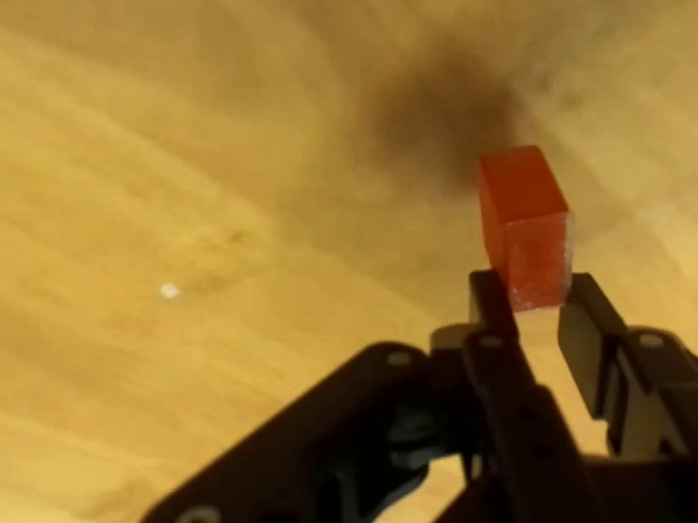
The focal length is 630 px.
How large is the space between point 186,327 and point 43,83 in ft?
0.316

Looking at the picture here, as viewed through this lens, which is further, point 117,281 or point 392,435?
point 117,281

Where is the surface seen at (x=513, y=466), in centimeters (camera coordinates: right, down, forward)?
(2.2, 2.7, 8.2)

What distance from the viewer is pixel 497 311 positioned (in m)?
0.140

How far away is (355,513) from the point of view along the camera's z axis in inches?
4.18

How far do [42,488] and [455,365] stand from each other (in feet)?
0.867

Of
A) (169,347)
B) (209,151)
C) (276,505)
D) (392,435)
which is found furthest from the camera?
(169,347)

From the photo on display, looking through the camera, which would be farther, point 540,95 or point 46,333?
point 46,333

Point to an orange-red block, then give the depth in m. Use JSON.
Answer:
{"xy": [535, 252], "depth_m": 0.144}

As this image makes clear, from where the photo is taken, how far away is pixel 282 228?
0.644 feet

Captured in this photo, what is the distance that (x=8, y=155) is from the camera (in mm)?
178

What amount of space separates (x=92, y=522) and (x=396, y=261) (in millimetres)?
240

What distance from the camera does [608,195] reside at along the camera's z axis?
0.186m

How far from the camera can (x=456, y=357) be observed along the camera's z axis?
127 millimetres

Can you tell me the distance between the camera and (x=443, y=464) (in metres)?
0.328

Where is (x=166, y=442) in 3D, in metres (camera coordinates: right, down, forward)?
(-0.079, 0.080, 0.289)

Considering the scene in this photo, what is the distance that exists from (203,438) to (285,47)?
0.622 ft

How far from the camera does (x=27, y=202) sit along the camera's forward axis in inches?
7.46
